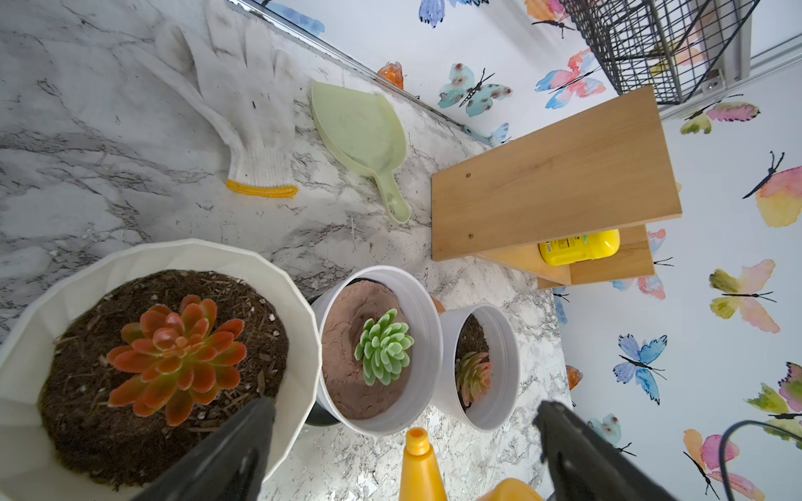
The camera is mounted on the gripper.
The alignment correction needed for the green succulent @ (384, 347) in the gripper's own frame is 18 millimetres to the left and 88 millimetres down.
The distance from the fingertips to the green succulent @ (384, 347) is 150 millimetres.
